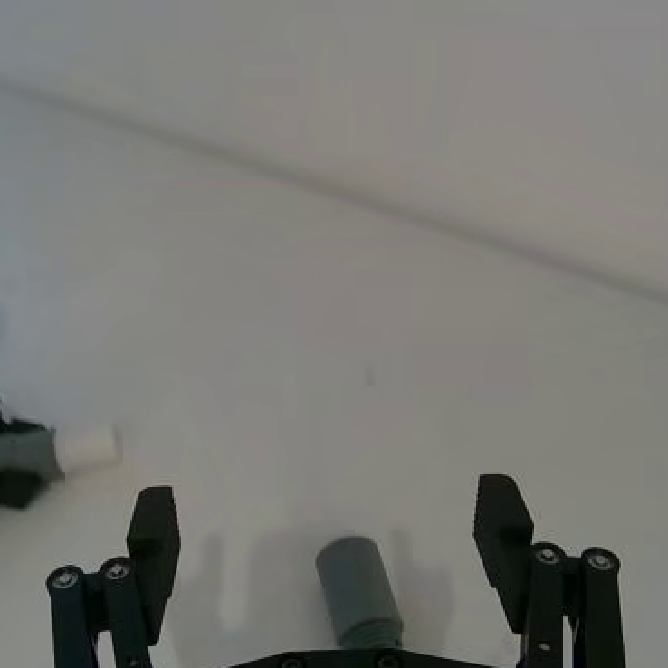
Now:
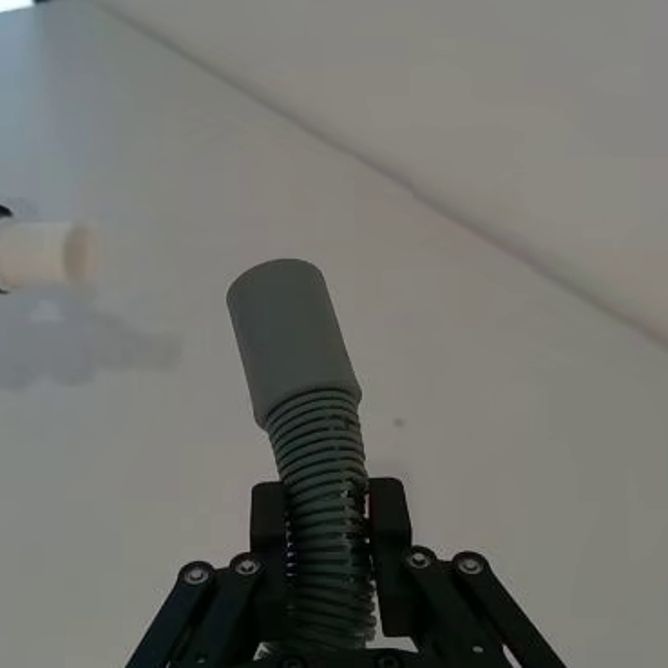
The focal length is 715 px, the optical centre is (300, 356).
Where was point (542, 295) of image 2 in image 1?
[463, 331]
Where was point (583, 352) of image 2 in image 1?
[504, 367]
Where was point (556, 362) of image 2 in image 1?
[485, 378]
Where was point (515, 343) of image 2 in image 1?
[450, 368]
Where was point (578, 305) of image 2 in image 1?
[492, 334]
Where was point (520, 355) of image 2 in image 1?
[456, 377]
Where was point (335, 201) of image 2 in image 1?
[280, 283]
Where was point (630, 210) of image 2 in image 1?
[517, 258]
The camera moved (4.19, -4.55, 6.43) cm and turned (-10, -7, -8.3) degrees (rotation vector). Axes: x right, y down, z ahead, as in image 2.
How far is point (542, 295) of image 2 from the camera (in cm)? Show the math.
Match in image 1: (463, 331)
Lens distortion: small
With the camera's turn undone = (463, 331) rotated by (10, 7, 8.3) degrees = (573, 233)
Shift in y = 233 - 295 = -62 px
Pixels from centre = 233 - 356 = -123 px
Depth = (focal length * move down - pixels from centre * move ahead) / shift = (715 * (-4.55) - (-123) * 6.43) / (-62) = (-3253.25 - (-790.89)) / (-62) = -2462.36 / (-62) = 39.7 cm
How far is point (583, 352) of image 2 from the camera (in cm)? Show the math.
Match in image 1: (504, 367)
Lens distortion: small
With the camera's turn undone = (504, 367) rotated by (10, 7, 8.3) degrees = (610, 277)
Shift in y = 277 - 352 = -75 px
Pixels from centre = 277 - 356 = -79 px
Depth = (focal length * move down - pixels from centre * move ahead) / shift = (715 * (-4.55) - (-79) * 6.43) / (-75) = (-3253.25 - (-507.97)) / (-75) = -2745.28 / (-75) = 36.6 cm
